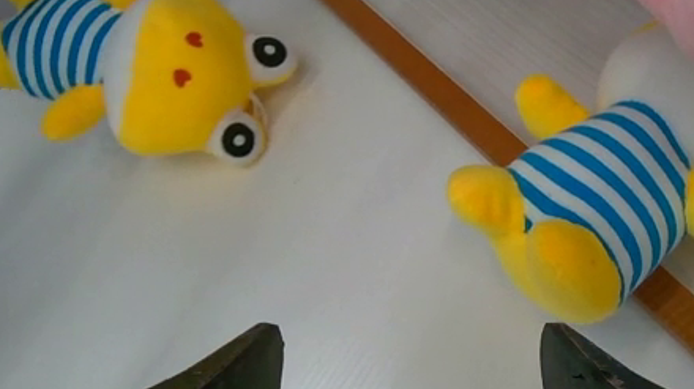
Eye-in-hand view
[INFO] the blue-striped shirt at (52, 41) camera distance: 40.1 centimeters
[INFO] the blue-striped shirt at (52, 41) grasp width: 8.1 centimeters
